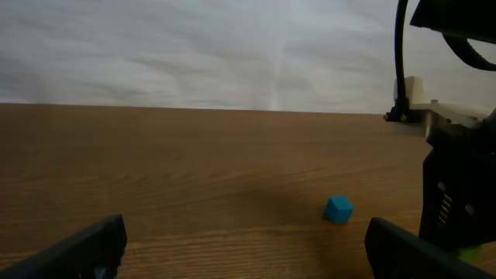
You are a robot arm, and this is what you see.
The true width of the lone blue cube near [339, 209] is 4 cm.
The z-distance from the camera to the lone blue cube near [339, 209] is 34 cm.
